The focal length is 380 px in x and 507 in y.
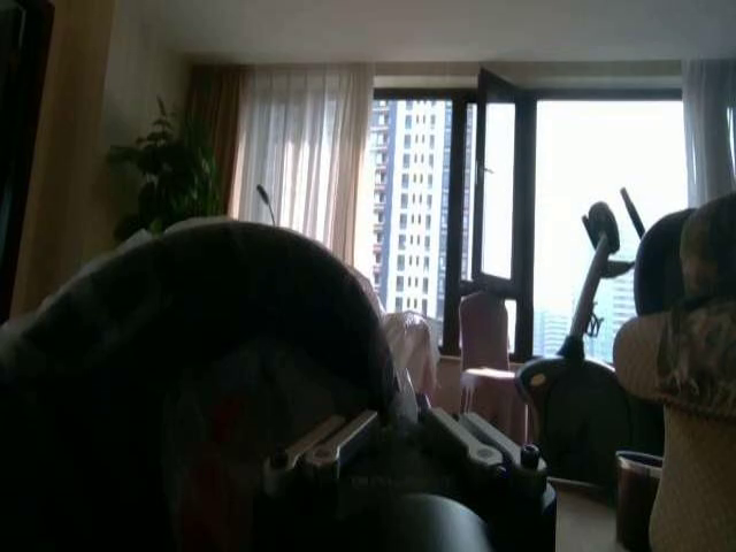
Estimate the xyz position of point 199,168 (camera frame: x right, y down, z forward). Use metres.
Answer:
(-1.205, -0.608, 2.636)

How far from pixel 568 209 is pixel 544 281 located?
53.0 centimetres

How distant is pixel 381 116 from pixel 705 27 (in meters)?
2.51

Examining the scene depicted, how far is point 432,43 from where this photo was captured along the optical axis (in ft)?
10.19

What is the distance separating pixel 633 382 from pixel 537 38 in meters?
2.47

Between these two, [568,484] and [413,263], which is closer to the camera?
[568,484]

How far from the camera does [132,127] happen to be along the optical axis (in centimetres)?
288.4

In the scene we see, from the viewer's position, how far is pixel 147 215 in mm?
2575

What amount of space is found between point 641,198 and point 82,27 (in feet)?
14.72

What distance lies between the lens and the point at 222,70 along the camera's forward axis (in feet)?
11.63

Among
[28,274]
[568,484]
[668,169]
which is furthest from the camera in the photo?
[668,169]

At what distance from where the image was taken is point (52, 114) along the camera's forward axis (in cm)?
262.4

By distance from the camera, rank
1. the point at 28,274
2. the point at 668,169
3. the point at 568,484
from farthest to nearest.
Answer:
1. the point at 668,169
2. the point at 28,274
3. the point at 568,484

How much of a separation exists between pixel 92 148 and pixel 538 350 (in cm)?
358.1

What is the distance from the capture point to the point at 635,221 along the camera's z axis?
2.08 m

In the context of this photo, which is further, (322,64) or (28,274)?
(322,64)

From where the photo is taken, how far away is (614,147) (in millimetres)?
3280

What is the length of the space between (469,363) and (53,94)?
11.140 ft

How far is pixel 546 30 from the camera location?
9.386 ft

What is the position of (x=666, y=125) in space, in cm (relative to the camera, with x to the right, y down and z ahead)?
(258.1, -102.7, 322.6)

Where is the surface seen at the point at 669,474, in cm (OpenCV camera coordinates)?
(91.5, 43.7, 113.1)

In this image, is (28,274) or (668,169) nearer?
(28,274)

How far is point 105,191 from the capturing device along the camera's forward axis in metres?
2.65
